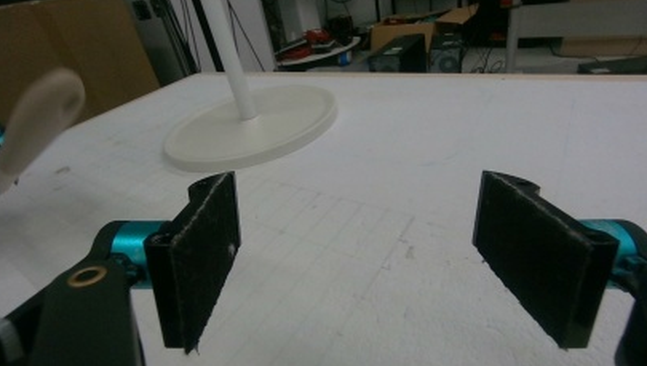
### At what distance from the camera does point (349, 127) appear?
14 inches

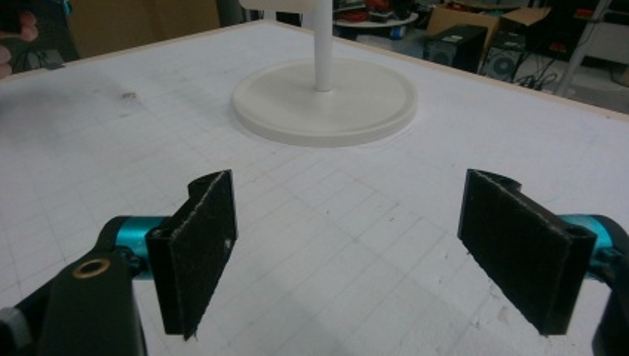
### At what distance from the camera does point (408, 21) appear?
113 inches

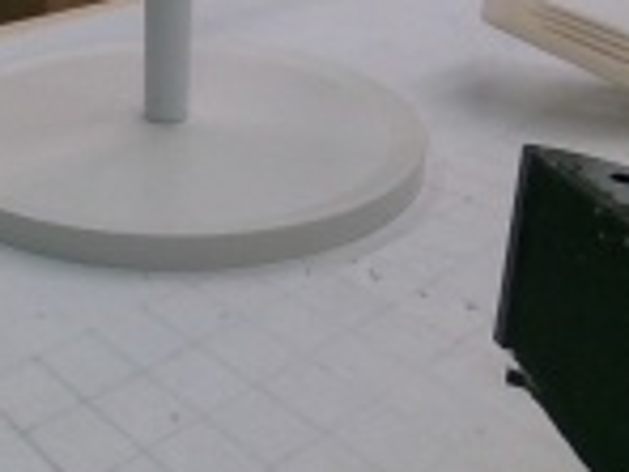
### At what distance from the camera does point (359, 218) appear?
13 inches

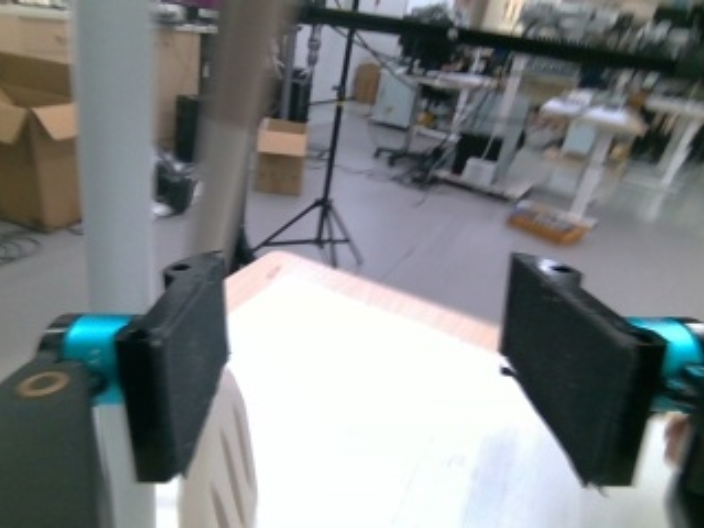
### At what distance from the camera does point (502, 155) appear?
136 inches

